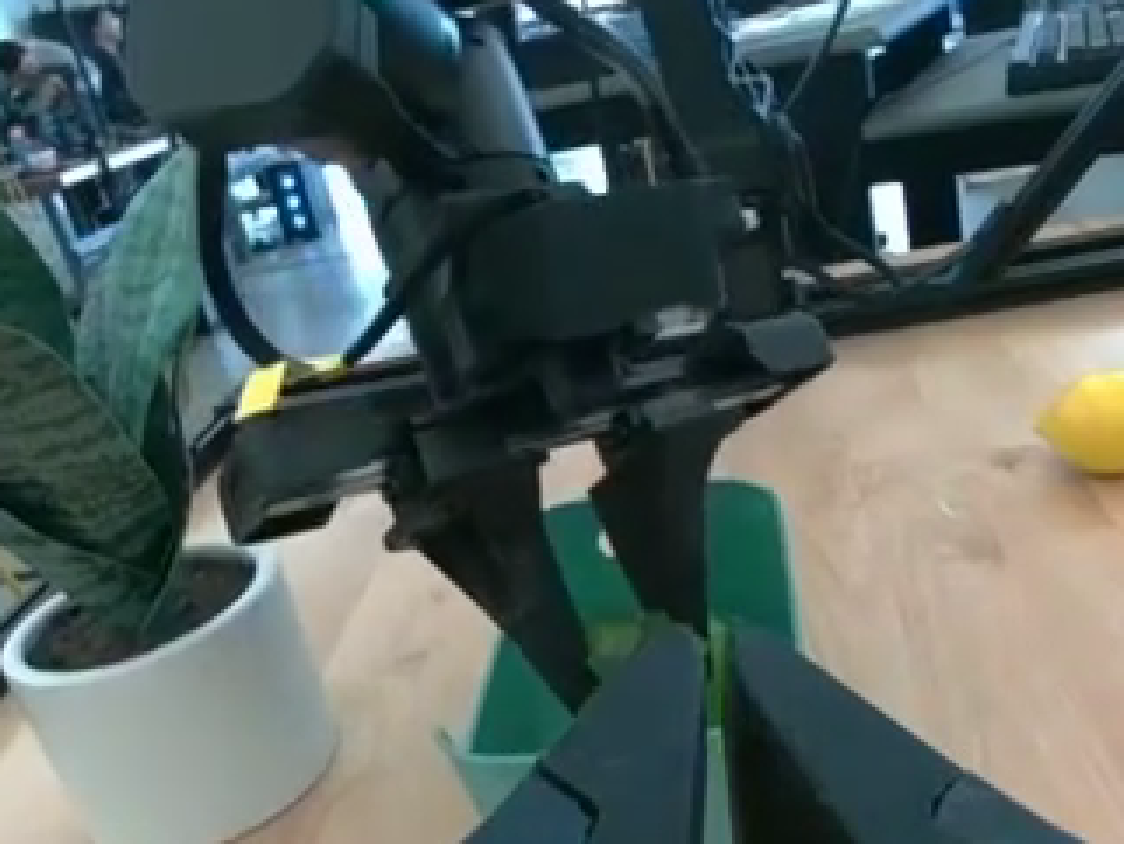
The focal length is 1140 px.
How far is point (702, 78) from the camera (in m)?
0.639
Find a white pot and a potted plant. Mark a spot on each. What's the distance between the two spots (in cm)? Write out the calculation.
White pot: at (190, 737), depth ≈ 36.5 cm
Potted plant: at (159, 670), depth ≈ 35.4 cm
Offset across the image ≈ 2.4 cm
Depth offset = 36.5 - 35.4 = 1.1 cm
Total distance = √(offset across the image² + depth offset²) = √(2.4² + 1.1²) = 2.6 cm
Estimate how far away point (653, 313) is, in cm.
27.9
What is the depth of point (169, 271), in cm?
35.8
